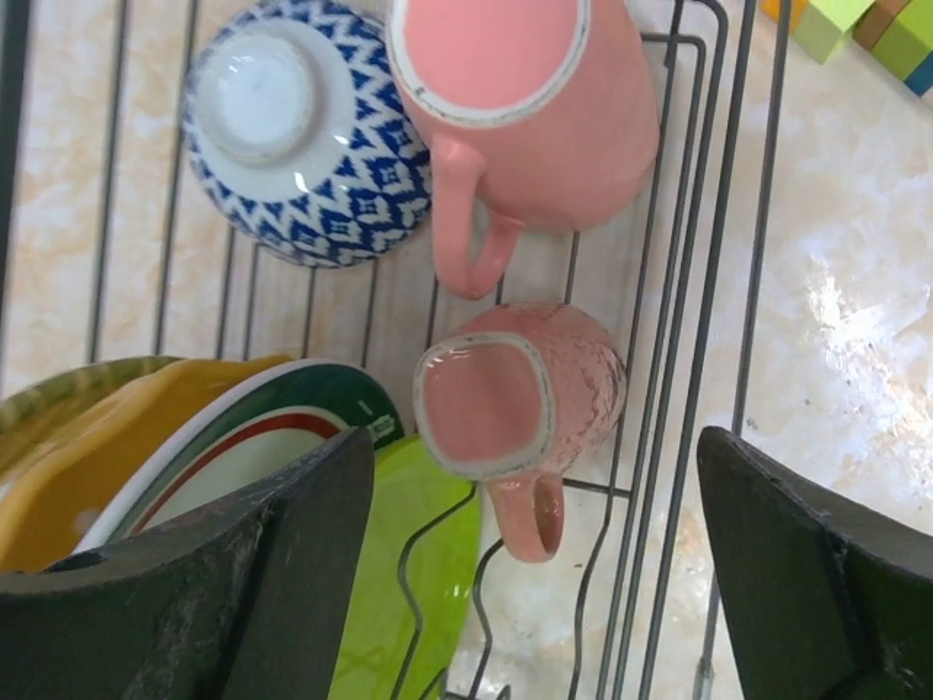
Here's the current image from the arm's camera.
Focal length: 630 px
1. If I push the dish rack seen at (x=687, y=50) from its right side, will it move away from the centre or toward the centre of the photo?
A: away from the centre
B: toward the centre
B
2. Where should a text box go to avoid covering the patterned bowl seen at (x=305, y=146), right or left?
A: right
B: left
A
